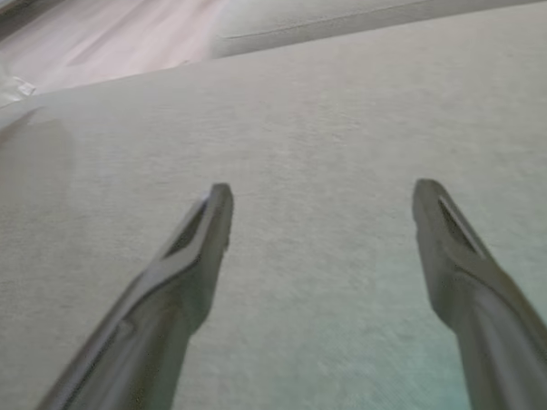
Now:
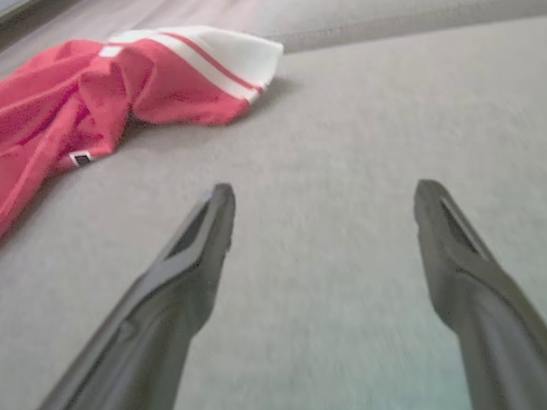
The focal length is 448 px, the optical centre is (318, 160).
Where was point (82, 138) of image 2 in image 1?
moved
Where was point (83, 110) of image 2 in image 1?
moved
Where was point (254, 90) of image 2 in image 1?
moved
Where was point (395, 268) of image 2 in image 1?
[330, 239]
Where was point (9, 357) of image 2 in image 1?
out of view
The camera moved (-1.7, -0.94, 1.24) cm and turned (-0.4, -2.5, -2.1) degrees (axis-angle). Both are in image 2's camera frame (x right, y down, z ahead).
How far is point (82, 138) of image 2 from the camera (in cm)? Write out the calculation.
Same point in image 1: it moved, so can't triangulate
Depth ≈ 28.7 cm
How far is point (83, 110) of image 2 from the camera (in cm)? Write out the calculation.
Same point in image 1: it moved, so can't triangulate
Depth ≈ 29.1 cm
